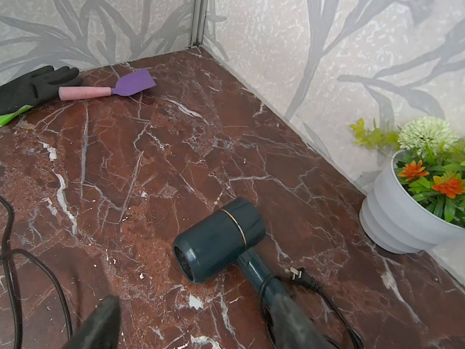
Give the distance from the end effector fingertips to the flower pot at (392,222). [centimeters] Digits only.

40.2

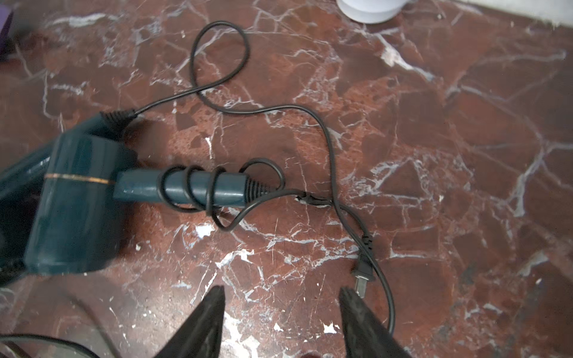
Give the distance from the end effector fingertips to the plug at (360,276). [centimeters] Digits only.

12.6

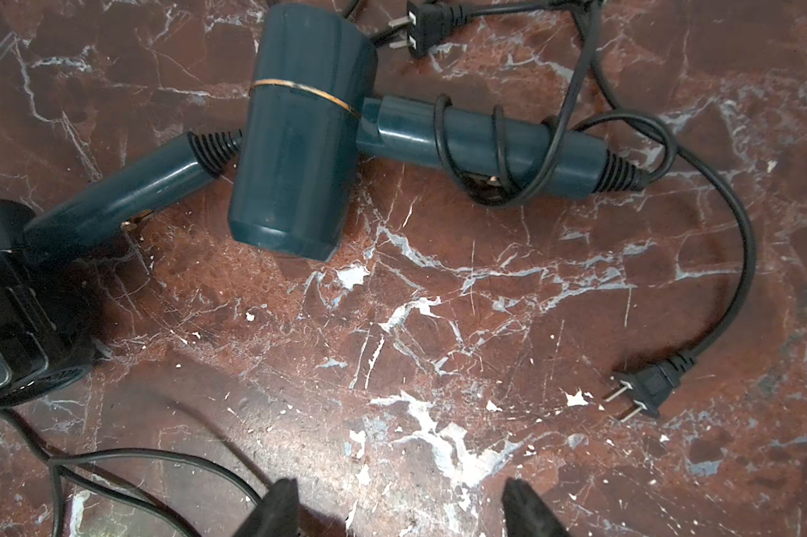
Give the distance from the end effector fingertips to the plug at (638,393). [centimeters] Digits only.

17.5

